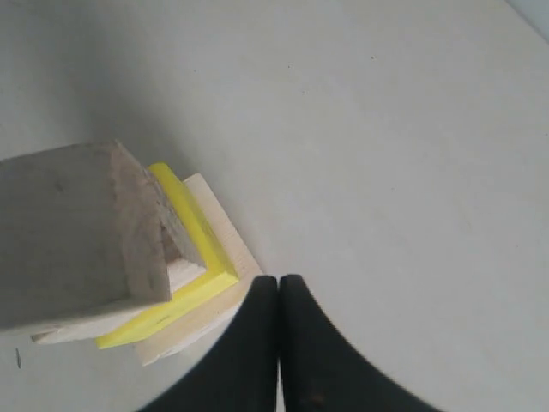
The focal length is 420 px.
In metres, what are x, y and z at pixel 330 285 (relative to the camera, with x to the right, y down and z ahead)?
(0.042, 0.071, 0.311)

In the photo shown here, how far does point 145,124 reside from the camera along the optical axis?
35.4cm

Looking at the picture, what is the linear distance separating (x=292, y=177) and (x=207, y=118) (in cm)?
8.8

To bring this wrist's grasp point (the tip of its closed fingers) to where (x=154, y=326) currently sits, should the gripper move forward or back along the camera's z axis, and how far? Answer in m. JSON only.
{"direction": "forward", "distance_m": 0.088}

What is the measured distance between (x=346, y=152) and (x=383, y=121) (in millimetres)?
40

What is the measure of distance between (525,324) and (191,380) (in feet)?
0.99

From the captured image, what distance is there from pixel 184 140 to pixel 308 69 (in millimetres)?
121

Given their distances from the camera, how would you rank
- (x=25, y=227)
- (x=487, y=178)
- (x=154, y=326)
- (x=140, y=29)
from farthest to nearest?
(x=140, y=29)
(x=487, y=178)
(x=154, y=326)
(x=25, y=227)

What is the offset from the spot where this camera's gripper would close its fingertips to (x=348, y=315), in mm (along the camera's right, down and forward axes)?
(53, 57, 184)

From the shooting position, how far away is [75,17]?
387 millimetres

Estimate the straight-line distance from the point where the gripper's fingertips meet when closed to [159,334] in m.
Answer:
0.13

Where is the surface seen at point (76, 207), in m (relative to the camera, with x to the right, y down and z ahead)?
(-0.047, 0.004, 0.102)

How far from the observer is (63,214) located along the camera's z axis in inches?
3.98

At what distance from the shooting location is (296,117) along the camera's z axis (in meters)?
0.35

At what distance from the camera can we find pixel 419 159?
33.4cm

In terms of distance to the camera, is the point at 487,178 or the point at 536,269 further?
the point at 487,178

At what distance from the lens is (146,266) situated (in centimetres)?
11.7

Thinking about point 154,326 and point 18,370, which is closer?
point 154,326

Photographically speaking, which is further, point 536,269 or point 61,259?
point 536,269

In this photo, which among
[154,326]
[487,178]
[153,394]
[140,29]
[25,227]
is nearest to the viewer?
[25,227]

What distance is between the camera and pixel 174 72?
0.37 m

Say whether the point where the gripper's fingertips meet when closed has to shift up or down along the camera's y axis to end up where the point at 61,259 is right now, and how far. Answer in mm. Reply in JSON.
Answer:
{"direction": "up", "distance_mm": 17}

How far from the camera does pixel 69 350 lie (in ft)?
1.01

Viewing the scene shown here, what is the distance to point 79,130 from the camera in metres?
0.36

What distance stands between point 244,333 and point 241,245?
0.16m

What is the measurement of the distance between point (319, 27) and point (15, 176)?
12.63 inches

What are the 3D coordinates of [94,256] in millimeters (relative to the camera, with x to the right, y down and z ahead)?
(-43, 16, 102)
